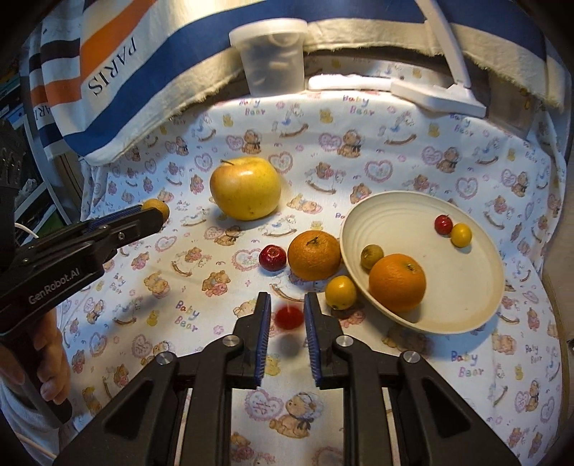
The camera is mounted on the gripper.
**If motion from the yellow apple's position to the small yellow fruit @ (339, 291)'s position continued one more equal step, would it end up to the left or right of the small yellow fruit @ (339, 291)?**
right

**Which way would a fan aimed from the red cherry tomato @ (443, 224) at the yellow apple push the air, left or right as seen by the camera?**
left

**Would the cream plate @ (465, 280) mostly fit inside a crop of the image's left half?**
no

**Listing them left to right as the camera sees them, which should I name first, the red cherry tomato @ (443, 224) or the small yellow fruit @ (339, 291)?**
the small yellow fruit

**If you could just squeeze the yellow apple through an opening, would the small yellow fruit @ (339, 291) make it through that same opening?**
yes

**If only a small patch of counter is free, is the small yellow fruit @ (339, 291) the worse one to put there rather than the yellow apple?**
no

